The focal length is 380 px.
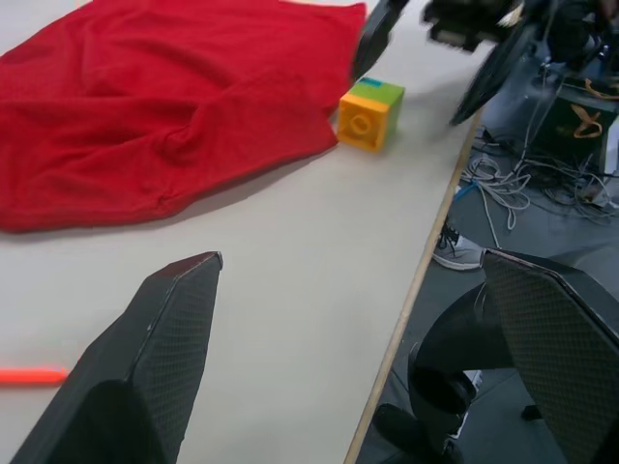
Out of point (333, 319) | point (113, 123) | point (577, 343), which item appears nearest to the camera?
point (577, 343)

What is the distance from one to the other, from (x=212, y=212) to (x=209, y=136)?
6.7 cm

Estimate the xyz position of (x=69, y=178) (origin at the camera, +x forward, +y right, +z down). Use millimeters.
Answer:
(229, -146, -32)

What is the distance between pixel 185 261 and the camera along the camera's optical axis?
9.0 cm

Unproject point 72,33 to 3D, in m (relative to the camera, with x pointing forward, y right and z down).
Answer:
(0.389, -0.246, -0.205)

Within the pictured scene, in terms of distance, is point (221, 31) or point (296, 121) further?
point (221, 31)

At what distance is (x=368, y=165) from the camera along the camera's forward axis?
0.256 meters

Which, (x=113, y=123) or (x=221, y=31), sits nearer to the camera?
(x=113, y=123)

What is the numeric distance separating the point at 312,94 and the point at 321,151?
7.1cm

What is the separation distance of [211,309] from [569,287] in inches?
2.99

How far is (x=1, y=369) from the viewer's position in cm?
15.8

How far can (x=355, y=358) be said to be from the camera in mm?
166

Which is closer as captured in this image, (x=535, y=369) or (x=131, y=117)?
(x=535, y=369)

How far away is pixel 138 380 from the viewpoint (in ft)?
0.186

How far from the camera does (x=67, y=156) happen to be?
9.74 inches

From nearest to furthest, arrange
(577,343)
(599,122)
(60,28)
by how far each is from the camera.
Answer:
(577,343), (60,28), (599,122)

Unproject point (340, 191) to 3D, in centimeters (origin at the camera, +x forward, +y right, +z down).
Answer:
(23.8, 1.9, -2.4)

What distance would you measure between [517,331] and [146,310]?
0.077 m

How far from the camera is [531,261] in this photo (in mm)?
84

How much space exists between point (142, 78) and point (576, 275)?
34.5 cm

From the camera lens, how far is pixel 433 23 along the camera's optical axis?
0.276 metres

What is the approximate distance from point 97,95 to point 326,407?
11.74 inches

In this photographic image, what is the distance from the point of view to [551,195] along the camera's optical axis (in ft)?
4.398
